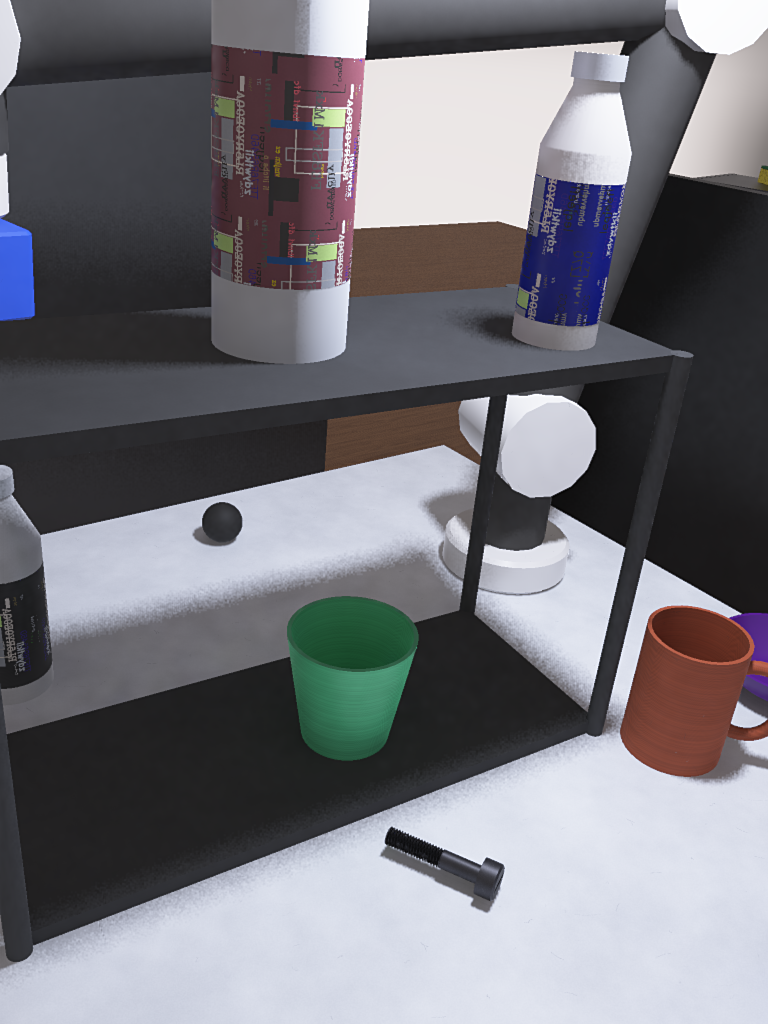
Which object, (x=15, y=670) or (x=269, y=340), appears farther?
(x=15, y=670)

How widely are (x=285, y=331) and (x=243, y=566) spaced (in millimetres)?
432

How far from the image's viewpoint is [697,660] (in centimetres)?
64.2

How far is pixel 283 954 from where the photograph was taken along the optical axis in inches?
20.73

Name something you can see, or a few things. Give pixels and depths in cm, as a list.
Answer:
- bottle [575, 210]: 53.4 cm
- cup [345, 696]: 61.6 cm

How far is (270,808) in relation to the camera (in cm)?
60.8

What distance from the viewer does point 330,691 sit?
616mm

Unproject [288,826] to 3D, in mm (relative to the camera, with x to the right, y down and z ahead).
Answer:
(-60, 199, 596)

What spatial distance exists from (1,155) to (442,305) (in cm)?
31.3

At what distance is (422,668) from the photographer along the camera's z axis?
0.756 meters

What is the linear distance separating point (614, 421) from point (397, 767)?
0.686 metres

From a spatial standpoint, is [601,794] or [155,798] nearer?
[155,798]

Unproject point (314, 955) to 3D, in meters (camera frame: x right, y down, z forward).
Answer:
(-0.039, 0.248, 0.528)

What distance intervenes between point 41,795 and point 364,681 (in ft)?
0.716

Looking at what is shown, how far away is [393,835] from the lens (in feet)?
1.936

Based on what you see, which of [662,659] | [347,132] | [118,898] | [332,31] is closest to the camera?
[332,31]

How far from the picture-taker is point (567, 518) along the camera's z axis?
3.426 feet

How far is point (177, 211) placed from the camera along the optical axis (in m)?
1.155
